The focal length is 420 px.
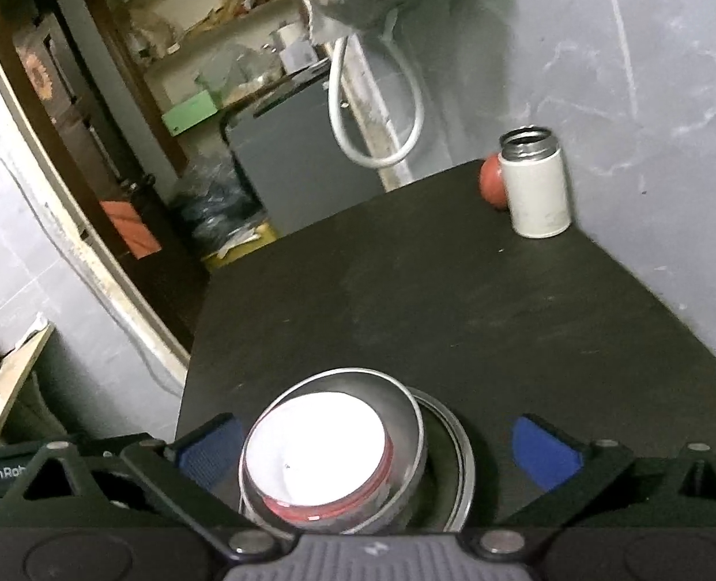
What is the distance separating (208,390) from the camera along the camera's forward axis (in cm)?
44.5

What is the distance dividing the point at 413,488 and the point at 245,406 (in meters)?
0.231

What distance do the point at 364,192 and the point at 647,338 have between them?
1.088 metres

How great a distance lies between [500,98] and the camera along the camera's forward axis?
18.67 inches

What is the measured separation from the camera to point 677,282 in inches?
10.70

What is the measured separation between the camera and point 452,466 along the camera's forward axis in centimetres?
24.1

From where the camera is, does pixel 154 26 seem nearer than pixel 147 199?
No

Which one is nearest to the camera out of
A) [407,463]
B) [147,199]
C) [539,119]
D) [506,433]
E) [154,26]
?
[407,463]

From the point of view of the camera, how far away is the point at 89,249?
876mm

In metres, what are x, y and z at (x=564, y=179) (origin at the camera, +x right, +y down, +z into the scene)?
(0.211, -0.117, 0.395)

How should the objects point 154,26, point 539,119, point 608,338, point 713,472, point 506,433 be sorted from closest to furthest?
point 713,472 → point 506,433 → point 608,338 → point 539,119 → point 154,26

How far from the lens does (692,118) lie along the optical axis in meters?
0.188

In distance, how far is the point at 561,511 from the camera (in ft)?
0.193

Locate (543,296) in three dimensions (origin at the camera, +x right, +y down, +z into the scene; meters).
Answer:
(0.167, 0.005, 0.360)

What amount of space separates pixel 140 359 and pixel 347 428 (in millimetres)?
991

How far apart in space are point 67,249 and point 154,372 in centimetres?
41.8

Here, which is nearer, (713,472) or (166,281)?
(713,472)

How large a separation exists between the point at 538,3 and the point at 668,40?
15.4 cm

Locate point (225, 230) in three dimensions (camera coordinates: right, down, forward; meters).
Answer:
(-0.569, -0.259, 1.761)

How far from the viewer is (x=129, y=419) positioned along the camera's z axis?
114.4 cm

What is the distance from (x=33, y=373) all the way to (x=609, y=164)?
4.048 ft

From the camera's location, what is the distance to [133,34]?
160.0 centimetres
